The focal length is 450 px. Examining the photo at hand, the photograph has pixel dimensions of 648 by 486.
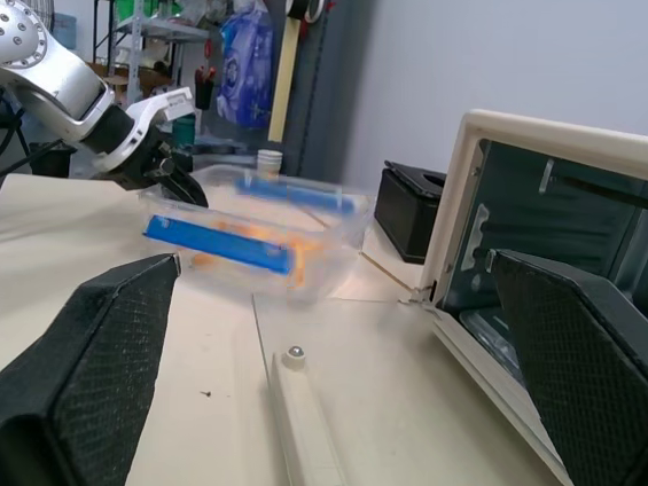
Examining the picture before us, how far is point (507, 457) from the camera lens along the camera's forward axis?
25.8 centimetres

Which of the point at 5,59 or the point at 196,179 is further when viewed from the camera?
the point at 196,179

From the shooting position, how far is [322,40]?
1058 millimetres

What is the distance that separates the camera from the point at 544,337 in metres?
0.081

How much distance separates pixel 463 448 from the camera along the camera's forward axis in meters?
0.262

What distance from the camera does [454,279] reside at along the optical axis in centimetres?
36.3

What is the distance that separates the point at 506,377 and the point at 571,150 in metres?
0.146

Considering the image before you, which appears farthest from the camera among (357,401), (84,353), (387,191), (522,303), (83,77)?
(387,191)

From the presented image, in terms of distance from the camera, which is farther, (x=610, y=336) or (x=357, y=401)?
(x=357, y=401)

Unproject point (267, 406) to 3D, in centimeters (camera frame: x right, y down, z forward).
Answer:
(-3.4, 10.0, 27.8)

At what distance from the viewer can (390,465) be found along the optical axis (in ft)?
0.802

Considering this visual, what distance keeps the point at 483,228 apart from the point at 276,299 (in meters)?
0.188

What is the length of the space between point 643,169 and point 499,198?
13.8 cm

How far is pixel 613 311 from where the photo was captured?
6.8cm

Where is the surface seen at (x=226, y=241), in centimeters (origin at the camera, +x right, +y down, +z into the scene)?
(-8.3, -0.2, 38.4)

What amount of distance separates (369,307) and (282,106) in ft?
2.668

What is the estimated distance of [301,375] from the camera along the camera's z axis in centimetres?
28.2

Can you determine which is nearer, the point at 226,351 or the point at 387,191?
the point at 226,351

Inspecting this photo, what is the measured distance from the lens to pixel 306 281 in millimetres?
404

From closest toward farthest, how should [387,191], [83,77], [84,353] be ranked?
[84,353] < [83,77] < [387,191]

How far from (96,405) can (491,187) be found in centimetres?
33.0

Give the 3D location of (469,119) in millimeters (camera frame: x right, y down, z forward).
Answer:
(106, -90, 328)

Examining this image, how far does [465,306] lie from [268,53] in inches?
40.72
